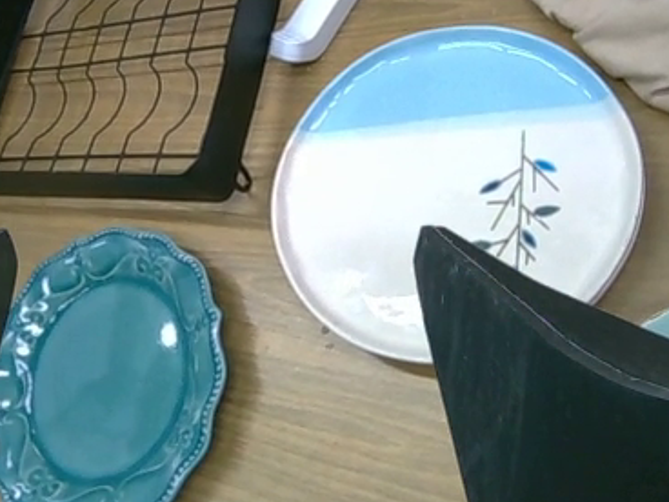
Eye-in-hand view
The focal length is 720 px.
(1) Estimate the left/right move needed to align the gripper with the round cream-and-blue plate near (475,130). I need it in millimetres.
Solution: right: 146 mm
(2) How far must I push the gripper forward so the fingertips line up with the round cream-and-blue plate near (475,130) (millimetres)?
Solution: approximately 198 mm
